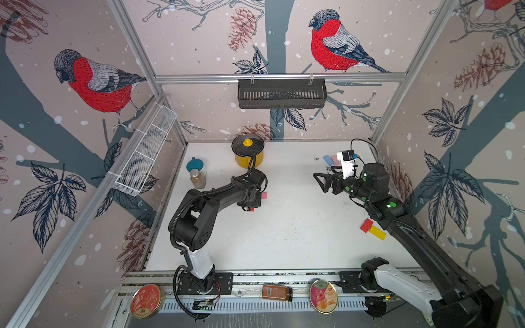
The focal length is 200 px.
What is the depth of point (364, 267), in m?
0.690
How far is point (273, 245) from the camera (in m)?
0.846
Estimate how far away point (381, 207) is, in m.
0.535
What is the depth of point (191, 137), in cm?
125.6
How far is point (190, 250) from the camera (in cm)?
49.2
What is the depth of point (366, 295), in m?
0.727
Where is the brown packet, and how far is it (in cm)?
(275, 292), 69.3 cm
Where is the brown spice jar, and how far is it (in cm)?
(198, 177), 96.4 cm
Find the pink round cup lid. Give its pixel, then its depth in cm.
(323, 295), 69.2 cm
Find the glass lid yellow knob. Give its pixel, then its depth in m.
(245, 145), 1.035 m
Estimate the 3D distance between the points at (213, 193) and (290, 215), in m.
0.487
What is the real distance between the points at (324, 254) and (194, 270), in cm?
51.6
